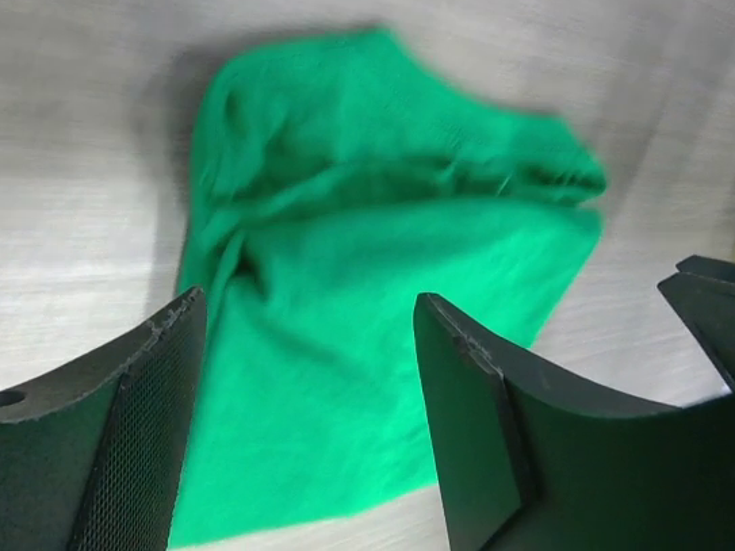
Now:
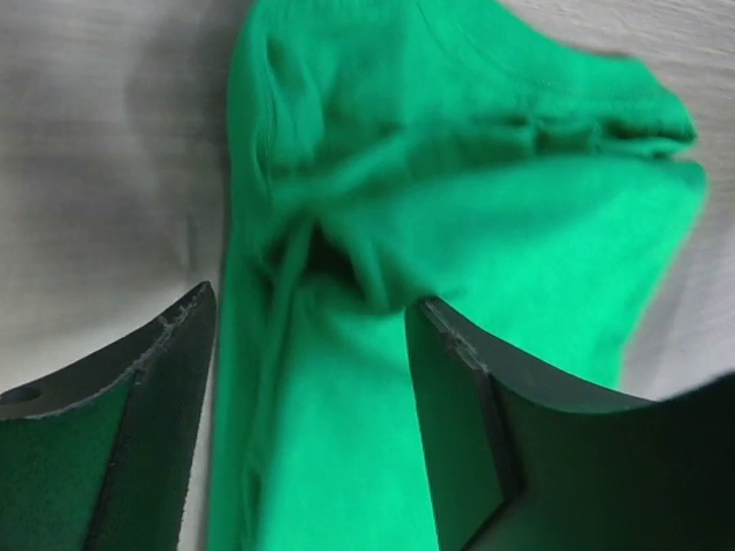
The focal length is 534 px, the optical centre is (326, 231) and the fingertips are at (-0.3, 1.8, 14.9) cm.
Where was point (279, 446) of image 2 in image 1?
[201, 400]
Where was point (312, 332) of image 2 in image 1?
[237, 319]
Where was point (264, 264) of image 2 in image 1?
[206, 262]
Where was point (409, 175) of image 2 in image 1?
[336, 201]
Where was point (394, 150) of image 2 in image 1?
[323, 181]
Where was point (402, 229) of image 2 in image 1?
[321, 247]
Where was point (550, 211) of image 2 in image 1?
[445, 242]
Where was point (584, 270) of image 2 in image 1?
[481, 290]
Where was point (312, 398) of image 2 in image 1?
[234, 366]
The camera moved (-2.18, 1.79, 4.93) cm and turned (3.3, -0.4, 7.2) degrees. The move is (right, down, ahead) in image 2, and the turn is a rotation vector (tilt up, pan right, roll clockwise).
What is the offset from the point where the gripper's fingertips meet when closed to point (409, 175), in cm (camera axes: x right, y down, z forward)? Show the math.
Match in image 1: (336, 201)
Lens distortion: small
Corrected for the turn = (336, 201) rotated by (-3.3, 0.4, -7.2) degrees = (338, 230)
Parallax in x = 338 - 409 = -71 px
Pixels from centre = 338 - 326 = 12 px
Depth = (focal length · move right - pixels from centre · move ahead) / parallax = (534 · (-2.18) - 12 · 4.93) / (-71) = (-1164.12 - 59.16) / (-71) = -1223.28 / (-71) = 17.2 cm
Right of the camera = (x - centre x) · depth / focal length = (409 - 326) · 17.2 / 534 = 2.7 cm
Down from the camera = (y - centre y) · depth / focal length = (175 - 231) · 17.2 / 534 = -1.8 cm
From the fingertips = (right, down, depth) - fingertips = (2.7, -1.8, 17.2) - (-0.3, 1.8, 14.9) = (3.0, -3.6, 2.3) cm
Is that point where the fingertips would close? no
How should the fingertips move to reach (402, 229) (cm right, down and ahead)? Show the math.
Match in image 1: (321, 247)
Lens distortion: small
Corrected for the turn = (321, 247) rotated by (-3.3, 0.4, -7.2) degrees = (329, 278)
Parallax in x = 329 - 402 = -73 px
Pixels from centre = 329 - 326 = 3 px
Depth = (focal length · move right - pixels from centre · move ahead) / parallax = (534 · (-2.18) - 3 · 4.93) / (-73) = (-1164.12 - 14.79) / (-73) = -1178.91 / (-73) = 16.1 cm
Right of the camera = (x - centre x) · depth / focal length = (402 - 326) · 16.1 / 534 = 2.3 cm
Down from the camera = (y - centre y) · depth / focal length = (229 - 231) · 16.1 / 534 = -0.1 cm
From the fingertips = (right, down, depth) - fingertips = (2.3, -0.1, 16.1) - (-0.3, 1.8, 14.9) = (2.6, -1.9, 1.2) cm
Is that point where the fingertips would close? no
